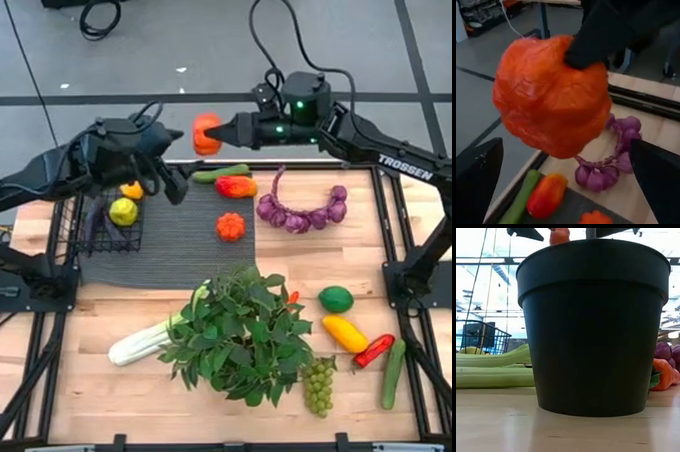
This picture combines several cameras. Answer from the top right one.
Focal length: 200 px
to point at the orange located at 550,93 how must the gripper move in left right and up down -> Left: 0.011 m; up: 0.029 m
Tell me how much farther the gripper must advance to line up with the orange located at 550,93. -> 0.006 m
